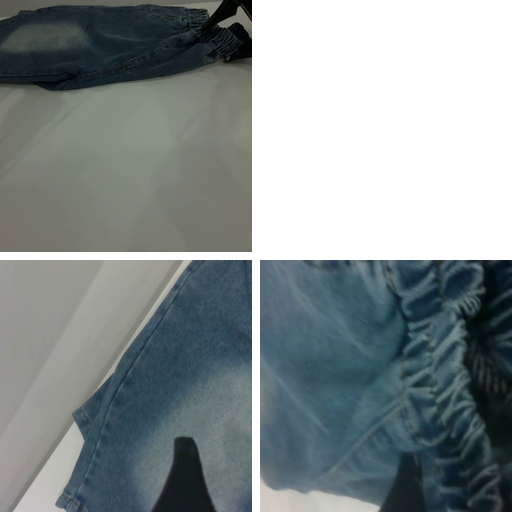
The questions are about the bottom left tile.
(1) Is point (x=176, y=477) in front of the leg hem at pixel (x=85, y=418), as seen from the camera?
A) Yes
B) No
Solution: A) Yes
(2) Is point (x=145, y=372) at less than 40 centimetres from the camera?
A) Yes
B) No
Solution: A) Yes
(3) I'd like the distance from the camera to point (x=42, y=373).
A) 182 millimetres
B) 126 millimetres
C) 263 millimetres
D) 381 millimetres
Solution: D) 381 millimetres
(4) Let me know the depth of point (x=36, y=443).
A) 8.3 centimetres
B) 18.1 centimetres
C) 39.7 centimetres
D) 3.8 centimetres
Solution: C) 39.7 centimetres
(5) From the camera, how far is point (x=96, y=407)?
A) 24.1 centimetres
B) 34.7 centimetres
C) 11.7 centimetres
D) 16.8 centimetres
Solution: B) 34.7 centimetres
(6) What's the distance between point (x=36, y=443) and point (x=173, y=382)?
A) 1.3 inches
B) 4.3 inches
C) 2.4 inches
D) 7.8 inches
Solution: D) 7.8 inches
